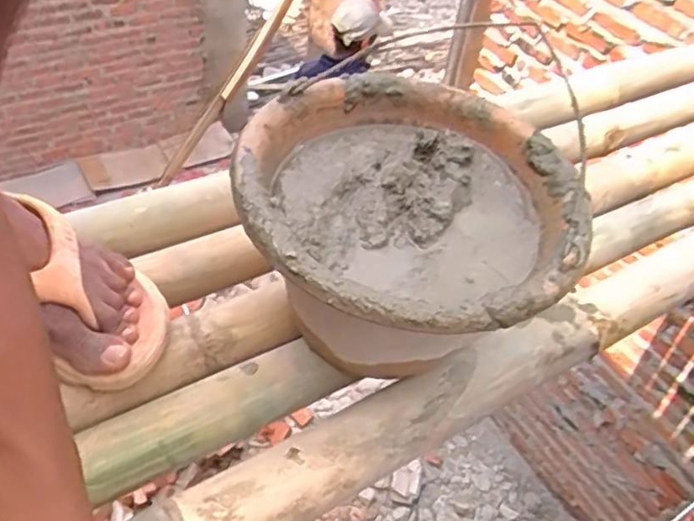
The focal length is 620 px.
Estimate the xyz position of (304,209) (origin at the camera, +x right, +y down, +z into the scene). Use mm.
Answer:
(-31, -37, 450)

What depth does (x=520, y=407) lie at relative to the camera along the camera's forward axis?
2521mm

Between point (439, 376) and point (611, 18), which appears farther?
point (611, 18)

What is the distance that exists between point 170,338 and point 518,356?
300mm

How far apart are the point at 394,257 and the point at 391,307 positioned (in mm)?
97

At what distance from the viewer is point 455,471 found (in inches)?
101.42

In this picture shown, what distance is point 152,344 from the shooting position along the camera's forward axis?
1.610 ft

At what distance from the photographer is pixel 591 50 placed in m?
1.877

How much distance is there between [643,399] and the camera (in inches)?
79.83

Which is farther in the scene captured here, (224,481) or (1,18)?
(224,481)

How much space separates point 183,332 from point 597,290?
15.66 inches

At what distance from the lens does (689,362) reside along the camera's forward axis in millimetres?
1829

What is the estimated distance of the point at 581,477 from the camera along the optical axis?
2352 millimetres

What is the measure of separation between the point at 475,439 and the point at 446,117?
2.384 metres

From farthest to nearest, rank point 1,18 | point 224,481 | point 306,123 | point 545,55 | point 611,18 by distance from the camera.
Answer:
1. point 545,55
2. point 611,18
3. point 306,123
4. point 224,481
5. point 1,18

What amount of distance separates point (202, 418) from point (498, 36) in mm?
1997

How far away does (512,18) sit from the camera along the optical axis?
2.181m

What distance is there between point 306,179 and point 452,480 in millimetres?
2335

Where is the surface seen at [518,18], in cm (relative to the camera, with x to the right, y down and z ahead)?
(58.1, -82.1, 212.2)

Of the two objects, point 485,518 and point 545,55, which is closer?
point 545,55

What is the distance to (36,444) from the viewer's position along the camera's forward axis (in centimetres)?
26.9

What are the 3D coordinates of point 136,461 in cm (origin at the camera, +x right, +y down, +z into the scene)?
(-15.6, 14.9, 46.0)

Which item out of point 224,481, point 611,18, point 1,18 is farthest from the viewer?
point 611,18
